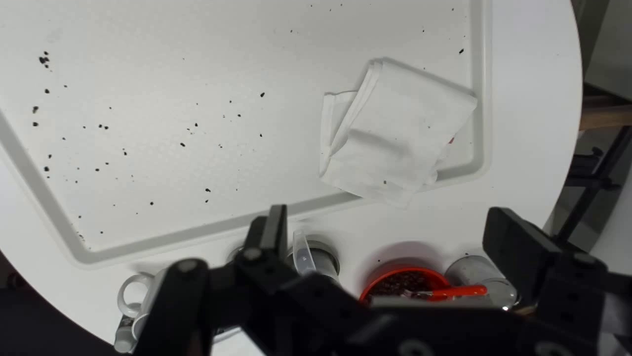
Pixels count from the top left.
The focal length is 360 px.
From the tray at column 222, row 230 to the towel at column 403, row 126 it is 0.309m.
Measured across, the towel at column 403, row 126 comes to 0.190m.
